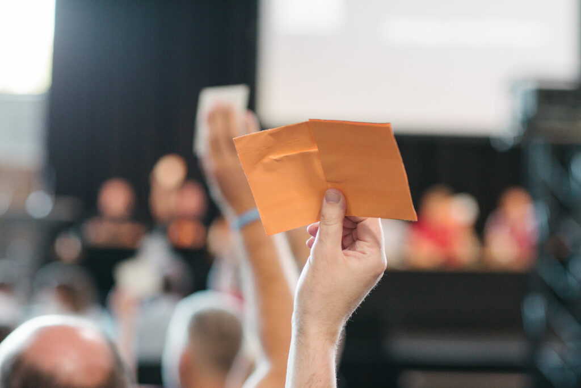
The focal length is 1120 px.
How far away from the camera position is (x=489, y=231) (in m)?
9.41

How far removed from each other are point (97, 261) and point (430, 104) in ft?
9.89

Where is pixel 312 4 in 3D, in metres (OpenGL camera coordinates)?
(0.17, 1.50, -8.86)

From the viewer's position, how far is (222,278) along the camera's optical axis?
593 cm

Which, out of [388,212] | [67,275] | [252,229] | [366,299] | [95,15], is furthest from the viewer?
[95,15]

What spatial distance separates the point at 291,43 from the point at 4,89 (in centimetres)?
307

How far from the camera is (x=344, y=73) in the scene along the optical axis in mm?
8953

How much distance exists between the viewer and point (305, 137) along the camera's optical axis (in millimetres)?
1037

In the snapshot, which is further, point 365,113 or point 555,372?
point 365,113

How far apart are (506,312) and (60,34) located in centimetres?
468

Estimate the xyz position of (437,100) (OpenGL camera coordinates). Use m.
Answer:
(1.17, 0.74, -8.94)

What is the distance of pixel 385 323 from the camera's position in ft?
26.0

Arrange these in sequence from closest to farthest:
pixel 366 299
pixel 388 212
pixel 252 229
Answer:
1. pixel 388 212
2. pixel 252 229
3. pixel 366 299

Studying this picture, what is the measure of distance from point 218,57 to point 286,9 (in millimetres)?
1390

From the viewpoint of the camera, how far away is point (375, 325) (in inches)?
306

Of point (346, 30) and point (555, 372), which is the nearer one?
point (555, 372)

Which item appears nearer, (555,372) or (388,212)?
(388,212)

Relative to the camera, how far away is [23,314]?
719 cm

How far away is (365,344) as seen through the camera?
7.64 m

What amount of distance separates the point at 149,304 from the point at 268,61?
278 cm

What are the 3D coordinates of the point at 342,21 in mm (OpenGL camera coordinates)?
(412, 1370, -8898)

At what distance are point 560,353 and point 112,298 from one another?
3177mm

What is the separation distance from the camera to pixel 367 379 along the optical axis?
24.3ft
